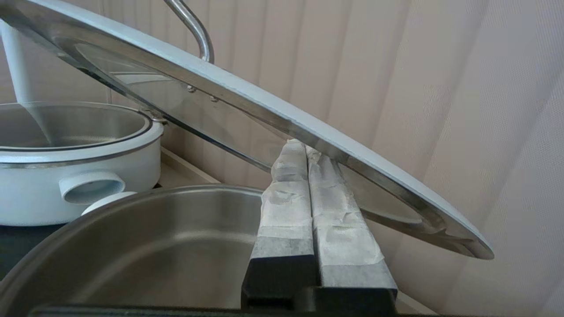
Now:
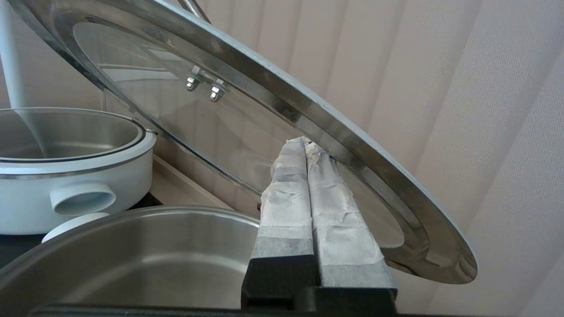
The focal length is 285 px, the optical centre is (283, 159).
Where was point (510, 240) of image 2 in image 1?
out of view
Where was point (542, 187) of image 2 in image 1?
out of view
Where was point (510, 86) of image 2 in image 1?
out of view
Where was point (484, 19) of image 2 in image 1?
out of view
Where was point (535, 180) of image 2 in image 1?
out of view
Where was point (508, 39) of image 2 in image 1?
out of view
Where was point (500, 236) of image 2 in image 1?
out of view
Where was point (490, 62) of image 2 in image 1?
out of view
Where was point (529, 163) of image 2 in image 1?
out of view
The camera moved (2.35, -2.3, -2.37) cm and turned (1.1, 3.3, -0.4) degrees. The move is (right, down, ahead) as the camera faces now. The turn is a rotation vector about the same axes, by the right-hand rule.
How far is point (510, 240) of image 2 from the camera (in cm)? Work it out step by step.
Same point in image 1: out of view, so can't triangulate
Estimated depth ≈ 28.2 cm
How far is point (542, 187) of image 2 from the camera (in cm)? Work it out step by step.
Same point in image 1: out of view, so can't triangulate
Estimated depth ≈ 25.9 cm
